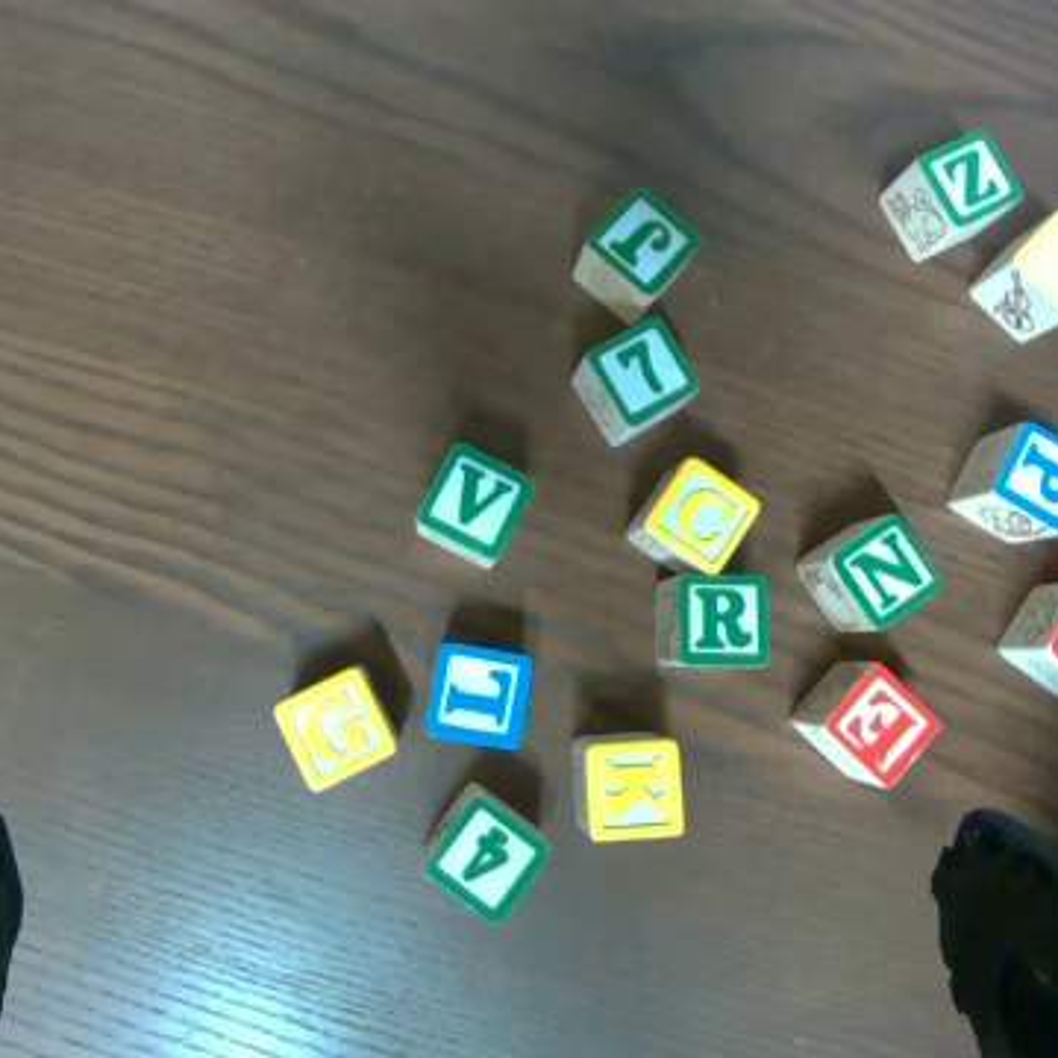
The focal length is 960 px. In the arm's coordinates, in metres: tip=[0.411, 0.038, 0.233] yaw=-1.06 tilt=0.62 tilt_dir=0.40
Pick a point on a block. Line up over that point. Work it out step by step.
Block: at (865, 721)
Spot straight below the gripper: (416, 736)
Error right in the picture ~ 0.146 m
Error up in the picture ~ 0.007 m
Picture right, in the arm's axes = (cos(yaw), sin(yaw)) = (cos(-1.06), sin(-1.06)) = (0.489, -0.872)
Picture up, in the arm's axes = (-sin(yaw), cos(yaw)) = (0.872, 0.489)
Move = error right * picture right + error up * picture up = 0.146 * (0.489, -0.872) + 0.007 * (0.872, 0.489) = (0.077, -0.124) m
Target = tip + move = (0.411, 0.038) + (0.077, -0.124) = (0.488, -0.086) m
Distance to move = sqrt(0.077**2 + (-0.124)**2) = 0.146 m
Lined up before moving (within 0.02 m)? 0.146 >= 0.02, so no
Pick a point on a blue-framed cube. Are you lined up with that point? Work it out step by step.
Blue-framed cube: at (474, 715)
Spot straight below the gripper: (416, 736)
Error right in the picture ~ 0.017 m
Error up in the picture ~ 0.009 m
Picture right, in the arm's axes = (cos(yaw), sin(yaw)) = (cos(-1.06), sin(-1.06)) = (0.489, -0.872)
Picture up, in the arm's axes = (-sin(yaw), cos(yaw)) = (0.872, 0.489)
Move = error right * picture right + error up * picture up = 0.017 * (0.489, -0.872) + 0.009 * (0.872, 0.489) = (0.016, -0.010) m
Target = tip + move = (0.411, 0.038) + (0.016, -0.010) = (0.427, 0.028) m
Distance to move = sqrt(0.016**2 + (-0.010)**2) = 0.019 m
Lined up (within 0.02 m)? 0.019 < 0.02, so yes
